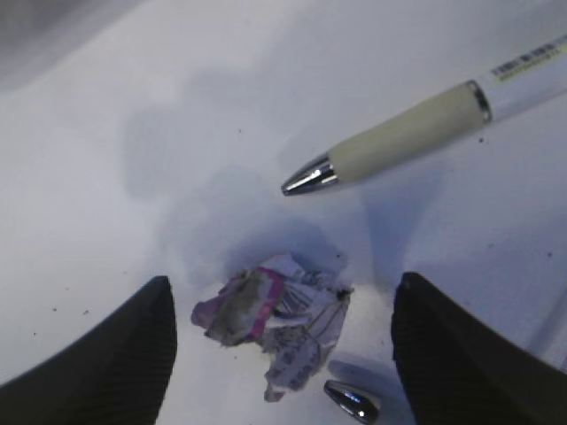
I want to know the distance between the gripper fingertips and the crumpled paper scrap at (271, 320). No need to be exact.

About 0.01 m.

